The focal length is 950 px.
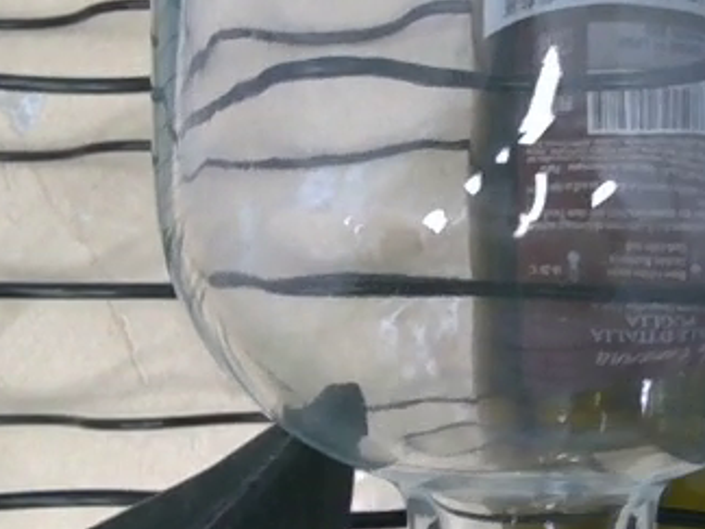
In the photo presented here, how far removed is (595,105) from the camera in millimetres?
82

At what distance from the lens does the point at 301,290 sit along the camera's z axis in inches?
3.69

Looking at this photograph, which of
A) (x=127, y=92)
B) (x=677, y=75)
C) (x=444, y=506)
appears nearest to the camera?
(x=677, y=75)

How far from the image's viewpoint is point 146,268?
311mm

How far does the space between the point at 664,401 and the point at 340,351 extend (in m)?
0.03

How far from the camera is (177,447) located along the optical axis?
30.7 cm

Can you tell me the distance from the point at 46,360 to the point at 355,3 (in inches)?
10.10

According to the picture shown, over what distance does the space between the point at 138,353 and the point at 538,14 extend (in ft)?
0.81

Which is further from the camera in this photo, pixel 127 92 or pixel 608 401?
pixel 127 92

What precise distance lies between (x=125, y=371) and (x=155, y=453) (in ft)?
0.09

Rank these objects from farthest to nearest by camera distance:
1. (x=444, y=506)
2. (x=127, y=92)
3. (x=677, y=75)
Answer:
(x=127, y=92) > (x=444, y=506) > (x=677, y=75)

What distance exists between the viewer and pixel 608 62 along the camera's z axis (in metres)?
0.08

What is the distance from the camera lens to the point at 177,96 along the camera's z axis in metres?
0.11

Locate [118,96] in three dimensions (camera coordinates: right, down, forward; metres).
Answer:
(-0.070, -0.051, 0.314)

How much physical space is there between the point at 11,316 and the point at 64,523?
6.7 centimetres

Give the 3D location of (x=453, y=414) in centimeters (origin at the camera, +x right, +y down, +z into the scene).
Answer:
(1.0, 1.5, 9.1)

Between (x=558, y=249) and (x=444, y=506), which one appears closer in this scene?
(x=558, y=249)

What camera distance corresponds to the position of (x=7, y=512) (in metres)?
0.32

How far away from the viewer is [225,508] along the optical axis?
0.10 m

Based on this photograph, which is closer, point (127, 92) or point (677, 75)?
point (677, 75)

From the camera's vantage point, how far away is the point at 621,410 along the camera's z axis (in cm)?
8.7

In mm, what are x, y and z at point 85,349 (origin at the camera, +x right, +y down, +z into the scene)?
(-81, 27, 316)
